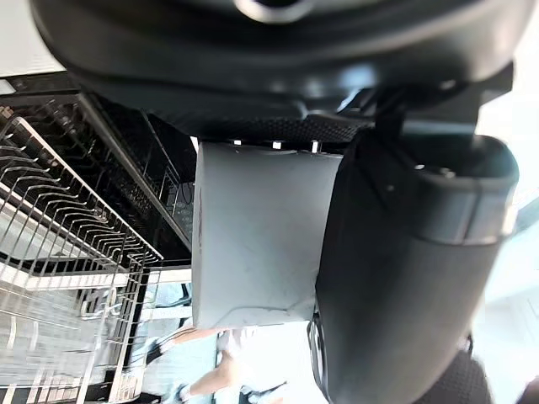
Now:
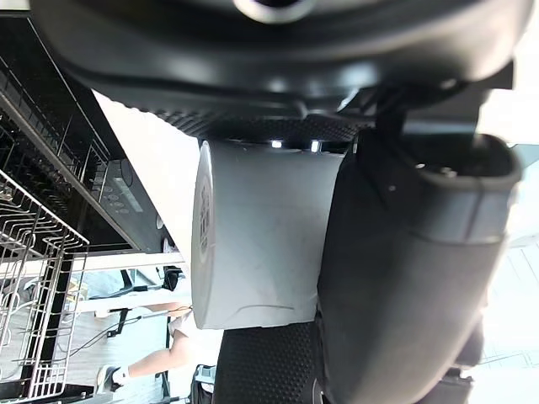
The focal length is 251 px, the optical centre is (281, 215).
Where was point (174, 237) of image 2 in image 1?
hidden
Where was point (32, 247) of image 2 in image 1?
[119, 263]
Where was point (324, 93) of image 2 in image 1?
on the gripper
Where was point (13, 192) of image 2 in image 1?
[108, 216]
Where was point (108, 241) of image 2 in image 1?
[179, 257]
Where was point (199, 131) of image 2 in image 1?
on the gripper
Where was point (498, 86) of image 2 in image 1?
on the gripper
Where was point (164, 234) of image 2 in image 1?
hidden
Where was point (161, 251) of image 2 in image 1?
hidden
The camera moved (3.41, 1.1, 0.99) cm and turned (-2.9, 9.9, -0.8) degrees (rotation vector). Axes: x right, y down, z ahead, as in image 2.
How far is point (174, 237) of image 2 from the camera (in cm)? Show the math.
In image 1: hidden, so can't triangulate
Depth by eye ≈ 51.9 cm
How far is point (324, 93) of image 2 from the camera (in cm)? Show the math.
In image 1: it moves with the camera, so can't triangulate
Depth by eye ≈ 4.7 cm
